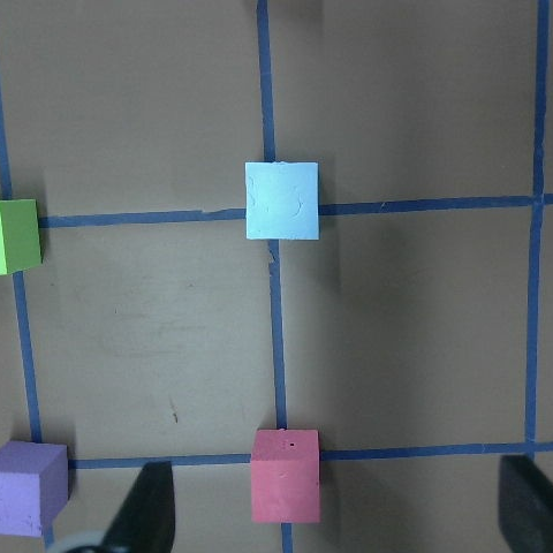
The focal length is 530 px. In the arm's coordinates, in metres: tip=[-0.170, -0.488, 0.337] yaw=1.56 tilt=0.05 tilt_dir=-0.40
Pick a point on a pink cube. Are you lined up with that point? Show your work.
Pink cube: pixel (283, 466)
Going straight down, the gripper lands at: (310, 285)
Offset right in the image ≈ -0.024 m
Offset up in the image ≈ -0.155 m
Image right, in the arm's axes = (cos(yaw), sin(yaw)) = (cos(1.56), sin(1.56)) = (0.011, 1.000)
Image up, in the arm's axes = (-sin(yaw), cos(yaw)) = (-1.000, 0.011)
Move = offset right × image right + offset up × image up = -0.024 × (0.011, 1.000) + (-0.155) × (-1.000, 0.011) = (0.155, -0.026) m
Goal = tip + move = (-0.170, -0.488) + (0.155, -0.026) = (-0.015, -0.514) m
Length of the move = √(0.155² + (-0.026)²) = 0.157 m
Lined up (within 0.02 m)? 0.157 ≥ 0.02, so no
